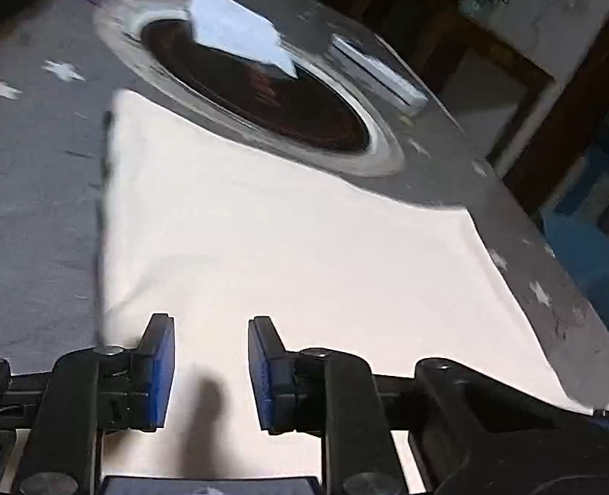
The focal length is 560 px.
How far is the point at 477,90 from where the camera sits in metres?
2.89

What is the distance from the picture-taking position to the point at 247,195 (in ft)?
0.99

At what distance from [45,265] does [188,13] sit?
436 mm

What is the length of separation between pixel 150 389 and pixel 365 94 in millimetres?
580

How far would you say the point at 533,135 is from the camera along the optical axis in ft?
8.10

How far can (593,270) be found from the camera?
3.952 feet

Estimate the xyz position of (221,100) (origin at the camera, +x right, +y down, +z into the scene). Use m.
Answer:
(-0.063, -0.114, 0.413)

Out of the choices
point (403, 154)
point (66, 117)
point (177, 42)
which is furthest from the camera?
point (403, 154)

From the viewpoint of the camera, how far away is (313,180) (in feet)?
1.17

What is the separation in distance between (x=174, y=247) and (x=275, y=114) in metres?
0.24

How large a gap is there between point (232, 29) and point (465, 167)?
304mm

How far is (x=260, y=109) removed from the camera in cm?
44.1

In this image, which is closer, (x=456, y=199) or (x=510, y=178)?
(x=456, y=199)

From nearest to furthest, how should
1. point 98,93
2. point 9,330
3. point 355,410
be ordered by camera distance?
point 355,410 < point 9,330 < point 98,93

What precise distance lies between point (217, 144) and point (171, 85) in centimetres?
9.7

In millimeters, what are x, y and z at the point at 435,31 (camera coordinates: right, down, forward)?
(561, -863, 2107)

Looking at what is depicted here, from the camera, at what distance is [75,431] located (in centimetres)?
7.3

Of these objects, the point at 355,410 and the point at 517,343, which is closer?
the point at 355,410

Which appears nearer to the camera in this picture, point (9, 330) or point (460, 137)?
point (9, 330)

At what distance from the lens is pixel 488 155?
8.872ft

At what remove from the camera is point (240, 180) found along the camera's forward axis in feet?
1.01

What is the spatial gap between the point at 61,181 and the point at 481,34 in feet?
7.50

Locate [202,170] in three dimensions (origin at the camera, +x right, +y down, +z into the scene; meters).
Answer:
(-0.055, -0.041, 0.293)
